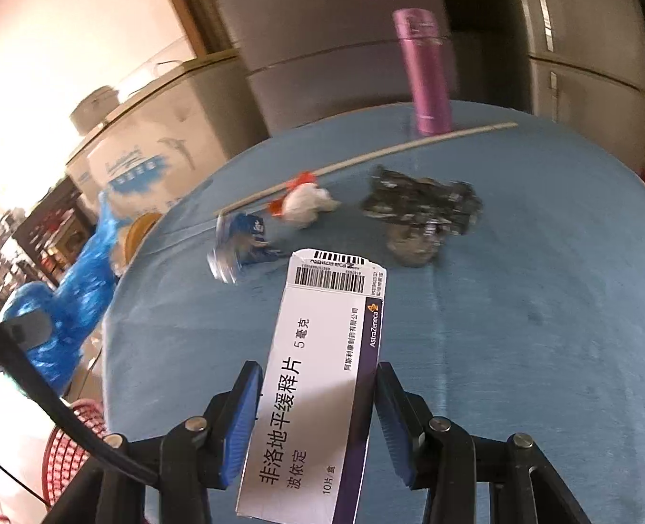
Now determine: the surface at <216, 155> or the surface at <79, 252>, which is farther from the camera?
the surface at <79, 252>

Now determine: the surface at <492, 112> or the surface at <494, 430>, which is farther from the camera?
the surface at <492, 112>

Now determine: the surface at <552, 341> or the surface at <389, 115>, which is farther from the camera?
the surface at <389, 115>

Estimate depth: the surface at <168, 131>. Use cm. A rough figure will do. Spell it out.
ninety-six centimetres

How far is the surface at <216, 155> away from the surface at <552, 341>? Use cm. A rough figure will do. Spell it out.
one hundred thirteen centimetres

